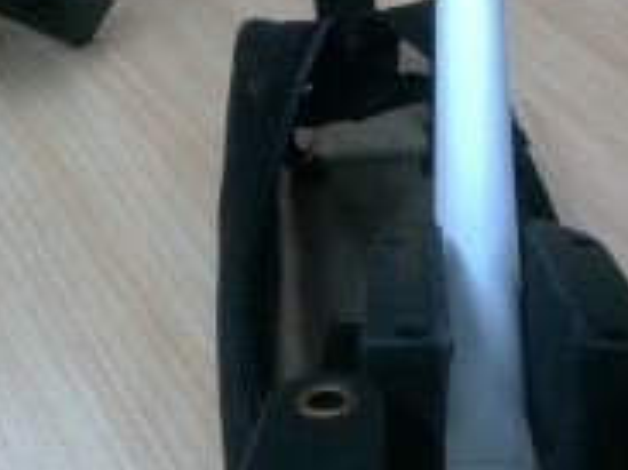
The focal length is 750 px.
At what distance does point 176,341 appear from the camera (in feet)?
0.745

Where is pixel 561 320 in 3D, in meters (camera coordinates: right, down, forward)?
(0.028, 0.010, 0.081)

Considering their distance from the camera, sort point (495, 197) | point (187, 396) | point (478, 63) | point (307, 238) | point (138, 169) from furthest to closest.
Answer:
point (138, 169)
point (307, 238)
point (187, 396)
point (478, 63)
point (495, 197)

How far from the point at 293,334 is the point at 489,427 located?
13.2 centimetres

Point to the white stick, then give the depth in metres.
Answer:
[471, 101], 0.132 metres

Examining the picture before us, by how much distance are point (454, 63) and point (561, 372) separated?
0.077 m

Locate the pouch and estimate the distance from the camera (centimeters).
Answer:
(272,204), 17.6 centimeters

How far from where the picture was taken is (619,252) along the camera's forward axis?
224 millimetres

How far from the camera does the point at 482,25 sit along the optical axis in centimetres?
14.6

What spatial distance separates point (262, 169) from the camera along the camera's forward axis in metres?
0.173

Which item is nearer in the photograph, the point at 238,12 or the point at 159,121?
the point at 159,121

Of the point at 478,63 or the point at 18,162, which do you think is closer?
the point at 478,63

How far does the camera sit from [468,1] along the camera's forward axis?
151 millimetres

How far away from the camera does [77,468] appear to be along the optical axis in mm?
209

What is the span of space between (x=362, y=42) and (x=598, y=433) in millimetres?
165

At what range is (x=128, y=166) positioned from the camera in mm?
270

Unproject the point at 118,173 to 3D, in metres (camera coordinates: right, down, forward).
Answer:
(-0.066, -0.021, 0.268)

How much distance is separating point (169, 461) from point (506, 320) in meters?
0.132

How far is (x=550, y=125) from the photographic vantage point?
0.256 metres
